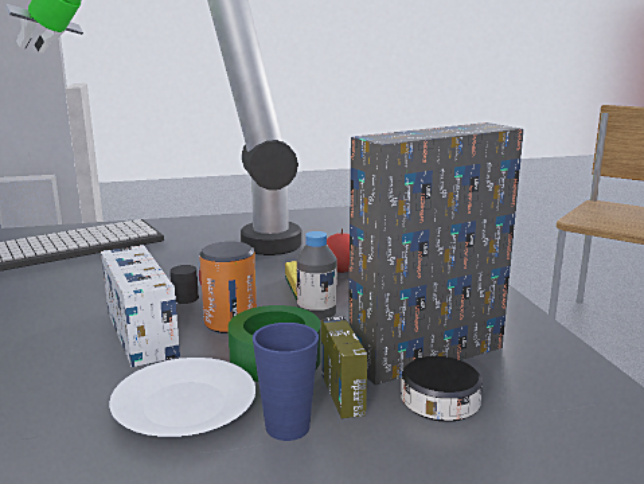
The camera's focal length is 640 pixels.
Give me the depth of the plate near column 182, row 397.
[A] 0.377 m
[B] 0.707 m
[C] 1.325 m
[B] 0.707 m
Which of the can near column 226, row 283 and the box near column 343, row 367 is at the front, depth-wise?
[A] the box
[B] the can
[A] the box
Give me the depth of the spot at column 85, row 253.
[A] 2.283 m
[B] 1.158 m
[B] 1.158 m
Camera distance of the spot at column 433, row 313?
[A] 0.754 m
[B] 1.290 m
[A] 0.754 m
The spot at column 289, row 229 is how far from the camera?
[A] 0.285 m
[B] 0.583 m
[C] 2.443 m
[D] 1.194 m
[D] 1.194 m
What depth does the camera see the spot at column 291, row 359 at?
[A] 0.198 m
[B] 1.052 m
[C] 0.345 m
[D] 0.603 m
[D] 0.603 m
Under 0.3 m from the camera, the spot at column 274, row 402?
[A] No
[B] Yes
[A] No
